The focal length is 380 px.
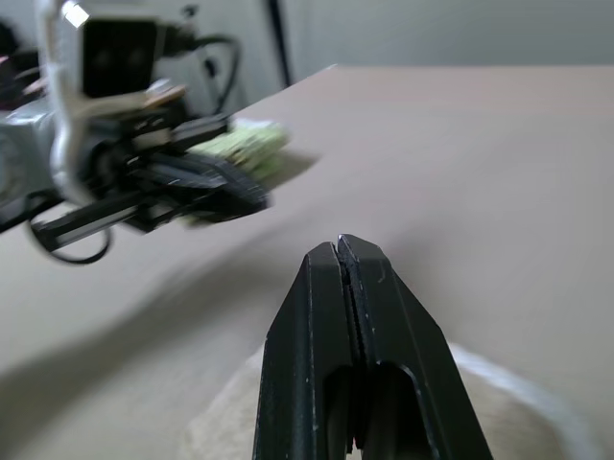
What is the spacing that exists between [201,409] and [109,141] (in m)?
0.15

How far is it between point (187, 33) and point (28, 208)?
154mm

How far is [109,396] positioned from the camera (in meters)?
0.24

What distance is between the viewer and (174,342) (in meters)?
0.27

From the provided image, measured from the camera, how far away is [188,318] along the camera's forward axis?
28.4 cm

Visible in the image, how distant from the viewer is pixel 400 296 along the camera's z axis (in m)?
0.07

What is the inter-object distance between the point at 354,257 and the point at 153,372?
0.22m

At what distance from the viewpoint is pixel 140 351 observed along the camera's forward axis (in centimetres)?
26.9

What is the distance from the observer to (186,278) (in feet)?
1.08

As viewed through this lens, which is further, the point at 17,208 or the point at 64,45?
the point at 17,208

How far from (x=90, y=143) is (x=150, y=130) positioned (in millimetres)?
31

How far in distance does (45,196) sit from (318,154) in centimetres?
31.2

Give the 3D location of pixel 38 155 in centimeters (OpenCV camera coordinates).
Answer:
(-16.4, -4.6, 23.4)

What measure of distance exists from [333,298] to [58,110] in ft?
0.63

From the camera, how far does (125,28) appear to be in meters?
0.18

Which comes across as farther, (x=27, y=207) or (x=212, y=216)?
(x=27, y=207)

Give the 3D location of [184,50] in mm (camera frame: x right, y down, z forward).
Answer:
(-67, -101, 213)

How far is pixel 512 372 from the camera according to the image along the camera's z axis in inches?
7.66

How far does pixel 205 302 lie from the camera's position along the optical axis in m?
0.29

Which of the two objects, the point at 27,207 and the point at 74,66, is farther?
the point at 27,207

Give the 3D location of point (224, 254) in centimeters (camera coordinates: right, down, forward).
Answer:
(-7.2, 2.2, 34.7)
